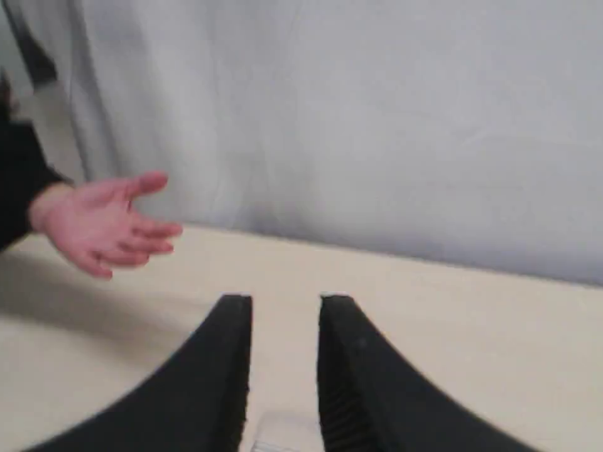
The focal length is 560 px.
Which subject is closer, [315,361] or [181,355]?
[181,355]

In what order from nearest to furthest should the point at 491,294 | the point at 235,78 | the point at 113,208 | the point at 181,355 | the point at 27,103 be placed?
the point at 181,355 → the point at 113,208 → the point at 491,294 → the point at 235,78 → the point at 27,103

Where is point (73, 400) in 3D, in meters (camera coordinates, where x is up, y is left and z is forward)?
(-0.173, 0.226, 0.555)

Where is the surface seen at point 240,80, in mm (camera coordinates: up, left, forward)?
(188, 78, 718)

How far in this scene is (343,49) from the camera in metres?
0.646

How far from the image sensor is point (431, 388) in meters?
0.080

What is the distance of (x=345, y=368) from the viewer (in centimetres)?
8.9

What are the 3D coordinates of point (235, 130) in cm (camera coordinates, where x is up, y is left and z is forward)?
(13.1, 9.0, 76.1)

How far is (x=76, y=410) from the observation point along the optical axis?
544 millimetres

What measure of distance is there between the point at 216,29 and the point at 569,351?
1.736ft

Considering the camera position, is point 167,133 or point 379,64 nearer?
point 379,64

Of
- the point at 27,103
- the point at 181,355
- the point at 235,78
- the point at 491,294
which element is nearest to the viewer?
the point at 181,355

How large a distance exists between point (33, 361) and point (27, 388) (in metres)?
0.040

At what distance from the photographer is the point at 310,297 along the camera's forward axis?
656 mm

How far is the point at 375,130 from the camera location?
0.684 m

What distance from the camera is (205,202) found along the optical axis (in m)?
0.831

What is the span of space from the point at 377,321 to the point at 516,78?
29.4 cm

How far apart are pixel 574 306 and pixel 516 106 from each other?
219mm

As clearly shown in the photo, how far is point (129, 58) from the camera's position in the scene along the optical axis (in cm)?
74.0

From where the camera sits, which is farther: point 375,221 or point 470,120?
point 375,221

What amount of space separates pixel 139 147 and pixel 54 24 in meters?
0.202

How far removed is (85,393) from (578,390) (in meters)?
0.463

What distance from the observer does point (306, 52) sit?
0.665 meters
